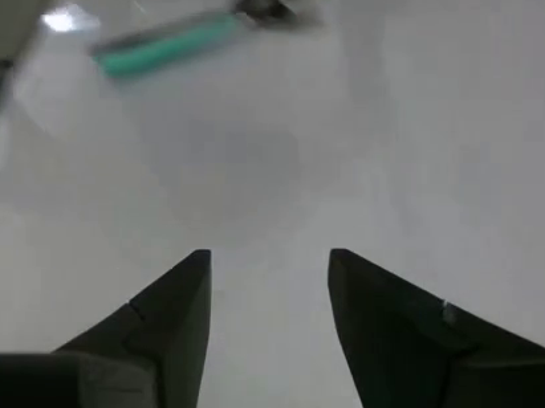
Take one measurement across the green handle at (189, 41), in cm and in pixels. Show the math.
True size ≈ 11.9 cm
Edge pixels: (102, 69), (239, 25)
Size in pixels = √((239 − 102)² + (69 − 25)²) = 144 px
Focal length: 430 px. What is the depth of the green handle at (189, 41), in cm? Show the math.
Distance = focal length × true size / size in pixels = 430 × 11.9 / 144 = 35.5 cm
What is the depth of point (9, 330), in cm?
21.9
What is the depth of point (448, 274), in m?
0.20
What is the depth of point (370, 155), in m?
0.25
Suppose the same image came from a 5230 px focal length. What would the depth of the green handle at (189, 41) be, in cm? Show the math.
Distance = focal length × true size / size in pixels = 5230 × 11.9 / 144 = 432.2 cm
